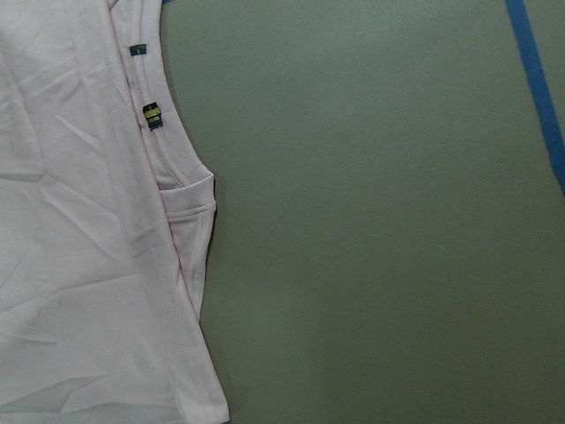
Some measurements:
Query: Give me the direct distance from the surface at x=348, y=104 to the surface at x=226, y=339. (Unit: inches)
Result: About 7.1 in, straight-line.
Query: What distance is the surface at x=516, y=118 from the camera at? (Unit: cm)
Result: I'd say 24.8 cm.
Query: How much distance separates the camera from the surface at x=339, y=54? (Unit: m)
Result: 0.270 m, roughly.
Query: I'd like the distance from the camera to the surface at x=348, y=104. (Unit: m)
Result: Looks like 0.269 m.
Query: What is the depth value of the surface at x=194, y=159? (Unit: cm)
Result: I'd say 29.1 cm.
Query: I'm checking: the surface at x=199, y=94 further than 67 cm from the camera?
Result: no
